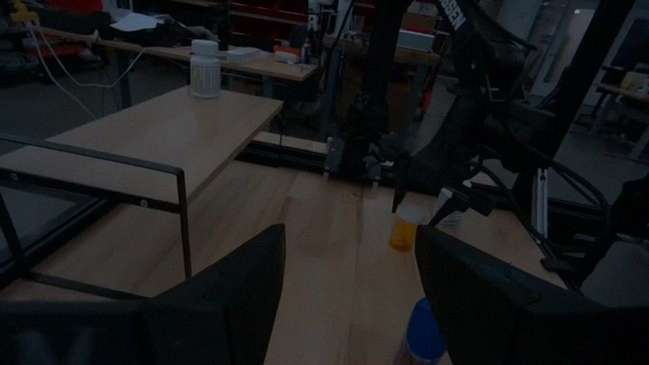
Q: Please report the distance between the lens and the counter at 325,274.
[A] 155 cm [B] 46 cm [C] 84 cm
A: [B]
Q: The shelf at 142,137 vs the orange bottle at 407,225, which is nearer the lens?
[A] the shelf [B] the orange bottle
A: [A]
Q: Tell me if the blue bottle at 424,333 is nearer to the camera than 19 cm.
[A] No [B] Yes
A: [A]
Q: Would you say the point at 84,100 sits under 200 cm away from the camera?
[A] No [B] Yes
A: [A]
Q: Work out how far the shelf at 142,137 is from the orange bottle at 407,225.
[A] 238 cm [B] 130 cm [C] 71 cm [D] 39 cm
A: [D]
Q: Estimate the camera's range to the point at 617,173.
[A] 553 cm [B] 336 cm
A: [B]
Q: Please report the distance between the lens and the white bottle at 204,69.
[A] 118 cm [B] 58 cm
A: [B]
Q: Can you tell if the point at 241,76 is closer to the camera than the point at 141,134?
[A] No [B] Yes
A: [A]
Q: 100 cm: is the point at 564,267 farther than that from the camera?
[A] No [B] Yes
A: [A]
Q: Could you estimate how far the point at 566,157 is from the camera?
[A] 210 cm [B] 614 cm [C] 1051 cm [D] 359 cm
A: [D]
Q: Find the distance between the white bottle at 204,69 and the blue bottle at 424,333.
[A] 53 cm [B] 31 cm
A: [A]
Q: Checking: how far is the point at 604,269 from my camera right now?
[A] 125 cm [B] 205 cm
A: [B]
